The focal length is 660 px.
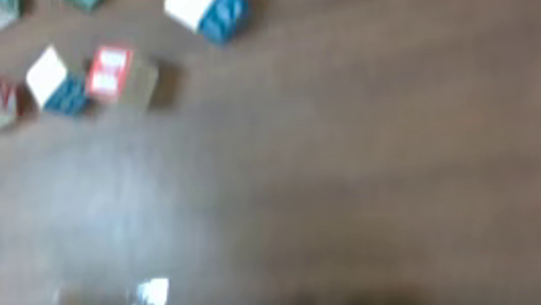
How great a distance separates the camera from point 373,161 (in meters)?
0.342

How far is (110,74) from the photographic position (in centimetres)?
39.6

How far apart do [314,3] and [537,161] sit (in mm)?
143

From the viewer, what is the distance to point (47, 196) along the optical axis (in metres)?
0.436

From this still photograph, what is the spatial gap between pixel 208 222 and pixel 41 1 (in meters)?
0.239

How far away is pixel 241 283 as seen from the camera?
35.6cm

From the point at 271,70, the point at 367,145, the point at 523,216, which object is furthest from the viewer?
the point at 271,70

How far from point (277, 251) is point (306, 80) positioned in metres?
0.093

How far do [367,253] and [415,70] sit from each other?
0.303 feet

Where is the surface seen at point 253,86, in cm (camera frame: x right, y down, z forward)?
(-1.1, -3.7, 38.4)

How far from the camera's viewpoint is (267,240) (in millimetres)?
356

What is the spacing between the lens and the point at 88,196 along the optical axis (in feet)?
1.376

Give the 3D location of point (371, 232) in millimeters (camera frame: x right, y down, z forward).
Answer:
(47, 39, 333)

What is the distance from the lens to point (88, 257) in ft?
1.334

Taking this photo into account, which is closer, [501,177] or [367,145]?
[501,177]

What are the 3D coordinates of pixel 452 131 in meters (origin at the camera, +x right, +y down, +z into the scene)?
(0.081, -0.009, 0.329)

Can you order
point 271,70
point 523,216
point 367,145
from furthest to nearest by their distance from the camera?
point 271,70
point 367,145
point 523,216

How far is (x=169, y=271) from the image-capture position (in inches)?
14.87

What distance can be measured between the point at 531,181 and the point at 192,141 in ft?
0.585

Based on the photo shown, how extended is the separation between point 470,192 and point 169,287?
6.56 inches

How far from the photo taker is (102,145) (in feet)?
1.392

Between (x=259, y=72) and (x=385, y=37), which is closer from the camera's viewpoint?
(x=385, y=37)

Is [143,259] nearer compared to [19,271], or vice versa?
[143,259]
